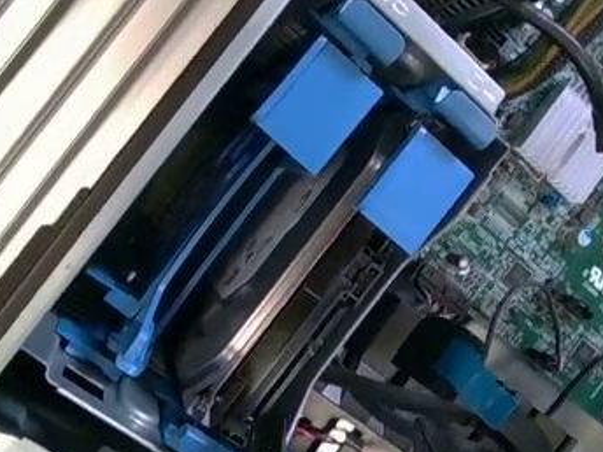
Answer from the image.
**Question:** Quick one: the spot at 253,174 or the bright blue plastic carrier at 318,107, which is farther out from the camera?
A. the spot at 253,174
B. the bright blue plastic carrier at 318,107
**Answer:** A

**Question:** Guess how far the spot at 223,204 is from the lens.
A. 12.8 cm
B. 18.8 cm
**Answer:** B

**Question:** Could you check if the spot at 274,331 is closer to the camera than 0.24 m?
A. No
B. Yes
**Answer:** B

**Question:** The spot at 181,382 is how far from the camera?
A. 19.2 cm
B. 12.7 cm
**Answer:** A

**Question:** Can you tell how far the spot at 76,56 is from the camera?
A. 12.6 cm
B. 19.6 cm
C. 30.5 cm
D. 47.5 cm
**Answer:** C

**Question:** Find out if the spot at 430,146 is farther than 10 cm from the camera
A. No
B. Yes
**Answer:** B

